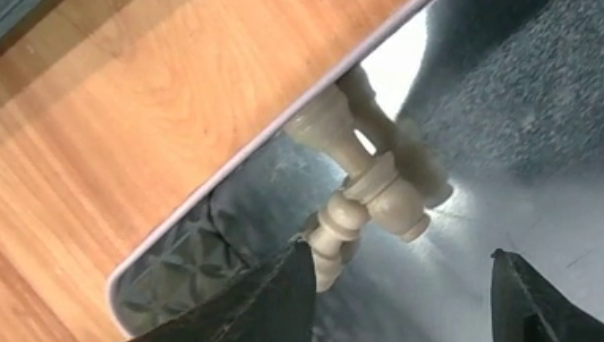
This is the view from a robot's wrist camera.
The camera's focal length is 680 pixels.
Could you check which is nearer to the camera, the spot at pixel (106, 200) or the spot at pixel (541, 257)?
Of the spot at pixel (106, 200) and the spot at pixel (541, 257), the one in front from the camera's view is the spot at pixel (541, 257).
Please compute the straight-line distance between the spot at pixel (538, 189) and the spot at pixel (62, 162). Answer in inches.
The distance separating the spot at pixel (538, 189) and the spot at pixel (62, 162) is roughly 5.7 inches.
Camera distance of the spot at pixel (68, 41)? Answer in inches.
The spot at pixel (68, 41) appears at a camera distance of 8.0 inches.
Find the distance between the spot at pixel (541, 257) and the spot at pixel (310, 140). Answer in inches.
The straight-line distance between the spot at pixel (541, 257) and the spot at pixel (310, 140) is 2.6 inches.
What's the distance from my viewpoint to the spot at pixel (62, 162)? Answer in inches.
In camera coordinates, the spot at pixel (62, 162) has a depth of 8.9 inches.
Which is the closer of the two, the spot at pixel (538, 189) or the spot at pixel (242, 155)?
Checking the spot at pixel (538, 189) against the spot at pixel (242, 155), the one with less depth is the spot at pixel (538, 189).
